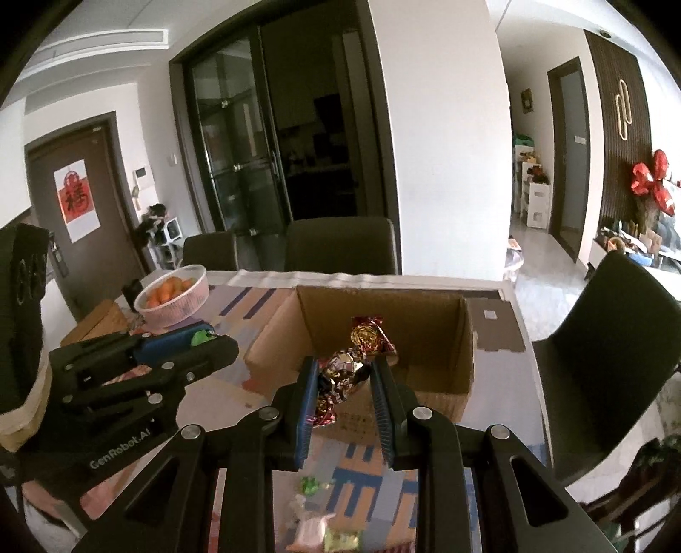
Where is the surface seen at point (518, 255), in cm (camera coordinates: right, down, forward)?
(129.9, -27.9, 164.0)

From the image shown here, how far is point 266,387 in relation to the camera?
278mm

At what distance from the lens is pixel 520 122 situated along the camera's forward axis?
2.77 metres

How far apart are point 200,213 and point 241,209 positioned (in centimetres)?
37.5

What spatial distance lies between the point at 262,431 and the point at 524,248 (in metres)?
2.98

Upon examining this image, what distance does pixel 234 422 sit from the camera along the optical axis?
1.161 feet

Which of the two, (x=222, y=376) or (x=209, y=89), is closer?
(x=222, y=376)

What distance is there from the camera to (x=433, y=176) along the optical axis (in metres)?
1.16

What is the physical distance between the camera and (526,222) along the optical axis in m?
2.74

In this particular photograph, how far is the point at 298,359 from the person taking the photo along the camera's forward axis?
38.3 cm

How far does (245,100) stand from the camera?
4.260 feet

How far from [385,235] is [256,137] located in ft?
4.30

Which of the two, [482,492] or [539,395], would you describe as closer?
[482,492]

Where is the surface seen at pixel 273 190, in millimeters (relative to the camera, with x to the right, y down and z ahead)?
(-483, -696, 1637)

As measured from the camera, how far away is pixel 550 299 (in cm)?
153.9

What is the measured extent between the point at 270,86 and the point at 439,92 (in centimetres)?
104.7

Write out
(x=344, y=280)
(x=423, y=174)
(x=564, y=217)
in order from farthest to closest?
1. (x=564, y=217)
2. (x=423, y=174)
3. (x=344, y=280)

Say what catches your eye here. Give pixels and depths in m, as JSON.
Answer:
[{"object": "foil-wrapped candy", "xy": [349, 370], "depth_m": 0.112}, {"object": "cardboard box", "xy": [426, 323], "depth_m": 0.334}]
